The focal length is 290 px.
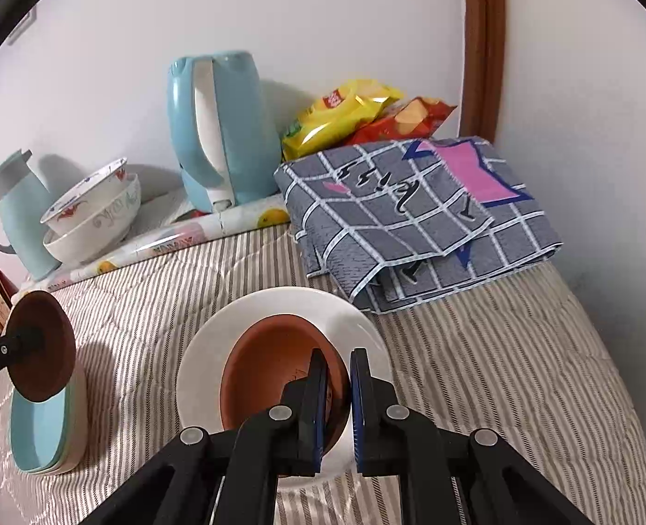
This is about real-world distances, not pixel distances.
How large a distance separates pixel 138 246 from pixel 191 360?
9.25 inches

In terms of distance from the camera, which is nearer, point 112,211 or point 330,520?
point 330,520

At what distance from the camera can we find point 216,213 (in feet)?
1.04

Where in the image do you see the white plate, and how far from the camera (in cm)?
(360,330), 16.3 cm

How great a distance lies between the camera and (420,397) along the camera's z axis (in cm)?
17.8

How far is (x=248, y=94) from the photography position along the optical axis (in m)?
0.29

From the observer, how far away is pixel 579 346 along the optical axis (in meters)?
0.18

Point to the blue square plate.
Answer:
(40, 427)

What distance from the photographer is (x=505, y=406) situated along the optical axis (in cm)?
15.9

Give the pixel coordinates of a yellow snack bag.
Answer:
[337,111]

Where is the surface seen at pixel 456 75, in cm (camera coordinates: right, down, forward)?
(24.1, -35.9, 41.0)

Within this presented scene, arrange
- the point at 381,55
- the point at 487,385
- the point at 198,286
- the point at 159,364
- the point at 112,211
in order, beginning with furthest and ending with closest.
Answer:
the point at 381,55, the point at 112,211, the point at 198,286, the point at 159,364, the point at 487,385

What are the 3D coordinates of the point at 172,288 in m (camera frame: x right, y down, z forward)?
(-0.166, 0.026, 0.284)

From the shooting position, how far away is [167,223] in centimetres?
38.1

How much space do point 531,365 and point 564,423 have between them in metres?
0.06

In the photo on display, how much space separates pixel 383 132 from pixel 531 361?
0.991 ft

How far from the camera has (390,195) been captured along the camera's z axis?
0.27m

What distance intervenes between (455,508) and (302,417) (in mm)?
49

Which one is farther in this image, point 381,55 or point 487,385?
point 381,55

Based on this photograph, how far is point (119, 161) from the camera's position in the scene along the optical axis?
385 mm

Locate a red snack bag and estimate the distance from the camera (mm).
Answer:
(407,121), 300 mm

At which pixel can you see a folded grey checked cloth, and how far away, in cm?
[417, 209], 26.8 cm

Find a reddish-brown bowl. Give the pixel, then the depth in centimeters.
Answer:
[267,377], 12.0 centimeters
